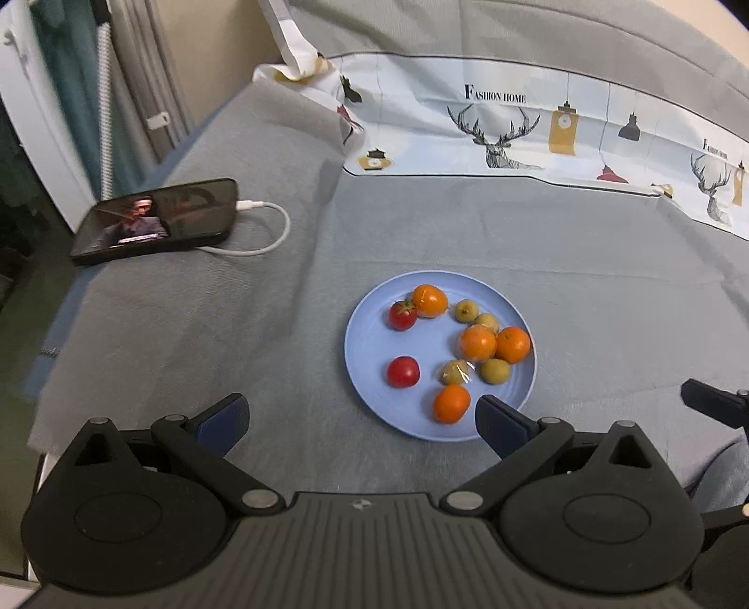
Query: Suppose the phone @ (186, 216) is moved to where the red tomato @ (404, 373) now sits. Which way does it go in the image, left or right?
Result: Right.
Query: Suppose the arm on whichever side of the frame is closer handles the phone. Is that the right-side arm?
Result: No.
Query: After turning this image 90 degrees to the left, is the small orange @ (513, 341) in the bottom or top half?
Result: Top.
